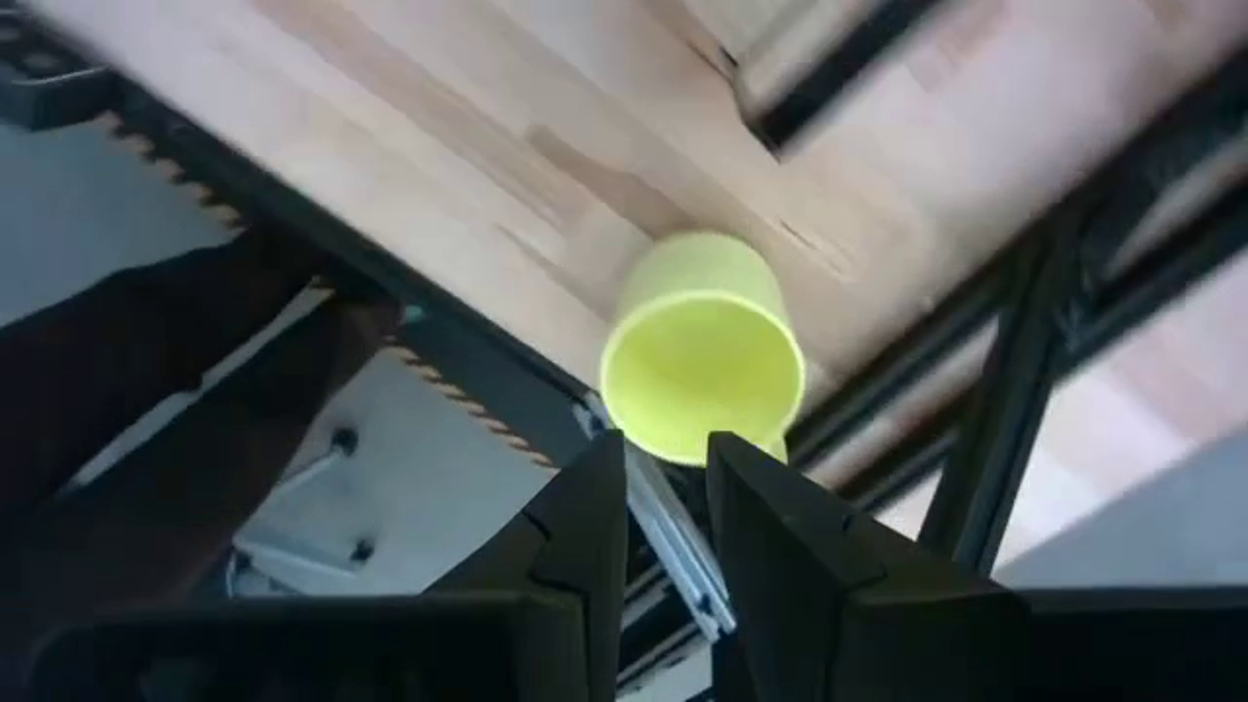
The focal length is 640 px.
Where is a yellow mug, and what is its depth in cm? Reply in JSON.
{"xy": [704, 369], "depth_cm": 34.4}
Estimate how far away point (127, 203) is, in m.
1.303
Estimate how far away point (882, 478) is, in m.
0.371
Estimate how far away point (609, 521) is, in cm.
7.3
